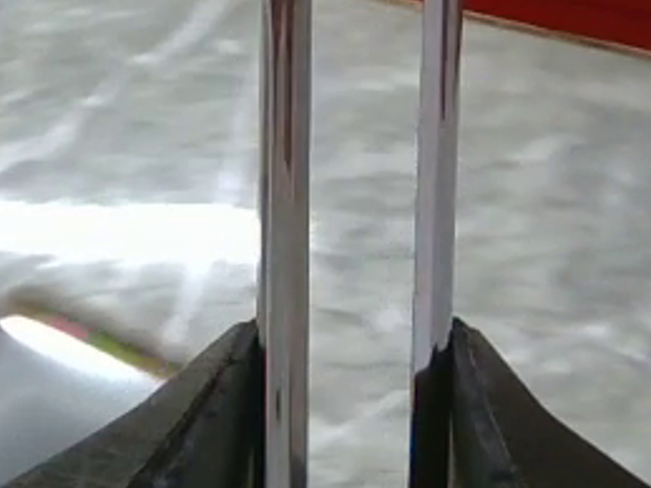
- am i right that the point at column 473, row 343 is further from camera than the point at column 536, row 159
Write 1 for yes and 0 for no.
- 0
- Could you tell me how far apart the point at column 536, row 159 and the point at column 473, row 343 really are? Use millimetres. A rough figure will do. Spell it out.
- one hundred ninety-three millimetres
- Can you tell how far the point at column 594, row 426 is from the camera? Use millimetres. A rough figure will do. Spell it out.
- three hundred forty-seven millimetres
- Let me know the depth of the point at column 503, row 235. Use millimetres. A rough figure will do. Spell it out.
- three hundred twenty-eight millimetres
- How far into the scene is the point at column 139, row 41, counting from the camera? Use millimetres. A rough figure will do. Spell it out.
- three hundred twenty-six millimetres
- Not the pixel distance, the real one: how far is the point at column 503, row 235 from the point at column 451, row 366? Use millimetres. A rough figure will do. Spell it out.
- two hundred millimetres
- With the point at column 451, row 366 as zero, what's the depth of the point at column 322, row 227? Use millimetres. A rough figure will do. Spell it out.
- two hundred four millimetres
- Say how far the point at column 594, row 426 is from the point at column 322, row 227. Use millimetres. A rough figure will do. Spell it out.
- one hundred nineteen millimetres
